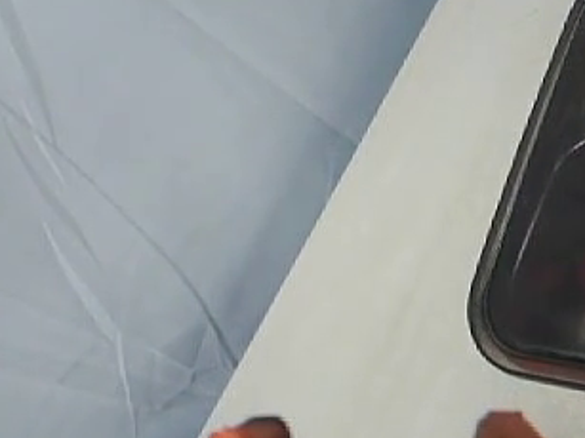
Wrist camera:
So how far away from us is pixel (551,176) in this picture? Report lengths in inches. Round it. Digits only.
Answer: 17
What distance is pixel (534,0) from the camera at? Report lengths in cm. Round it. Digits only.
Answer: 68
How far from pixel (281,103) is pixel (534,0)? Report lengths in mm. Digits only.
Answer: 228
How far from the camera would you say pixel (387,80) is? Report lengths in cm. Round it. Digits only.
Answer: 84
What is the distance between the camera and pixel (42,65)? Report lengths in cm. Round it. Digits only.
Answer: 70
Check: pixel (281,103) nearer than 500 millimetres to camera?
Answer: Nope
